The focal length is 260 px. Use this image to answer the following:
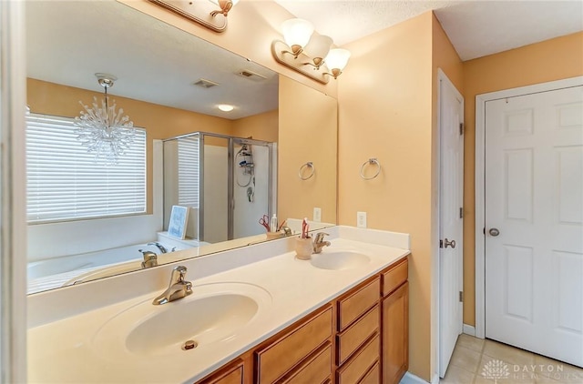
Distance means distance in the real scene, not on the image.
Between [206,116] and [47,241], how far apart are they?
2.68ft

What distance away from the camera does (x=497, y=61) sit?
7.09 feet

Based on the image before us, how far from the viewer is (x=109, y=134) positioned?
99cm

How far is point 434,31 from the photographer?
5.49 feet

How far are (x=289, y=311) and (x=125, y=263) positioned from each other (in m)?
0.67

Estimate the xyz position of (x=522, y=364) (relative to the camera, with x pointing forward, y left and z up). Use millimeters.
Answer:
(1939, -1696, -1268)

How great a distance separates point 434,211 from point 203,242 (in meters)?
1.41

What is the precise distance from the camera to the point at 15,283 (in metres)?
0.41

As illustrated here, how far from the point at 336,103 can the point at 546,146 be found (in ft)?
5.22

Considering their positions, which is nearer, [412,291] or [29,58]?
[29,58]

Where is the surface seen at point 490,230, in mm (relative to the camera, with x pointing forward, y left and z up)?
(2211, -1667, -324)

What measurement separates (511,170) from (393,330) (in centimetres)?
162

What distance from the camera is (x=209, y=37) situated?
126cm

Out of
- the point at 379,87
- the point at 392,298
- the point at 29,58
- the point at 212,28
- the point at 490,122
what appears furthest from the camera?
the point at 490,122

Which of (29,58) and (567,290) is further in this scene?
(567,290)

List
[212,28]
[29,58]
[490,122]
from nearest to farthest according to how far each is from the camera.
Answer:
[29,58] → [212,28] → [490,122]

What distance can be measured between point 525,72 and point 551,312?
184cm

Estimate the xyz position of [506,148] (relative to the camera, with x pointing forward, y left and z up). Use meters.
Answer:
(2.13, -1.74, 0.35)

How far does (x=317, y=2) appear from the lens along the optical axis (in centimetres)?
156

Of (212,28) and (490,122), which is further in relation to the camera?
(490,122)

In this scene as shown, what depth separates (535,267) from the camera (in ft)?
6.66

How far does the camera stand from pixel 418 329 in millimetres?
1688

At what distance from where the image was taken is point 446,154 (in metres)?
1.84
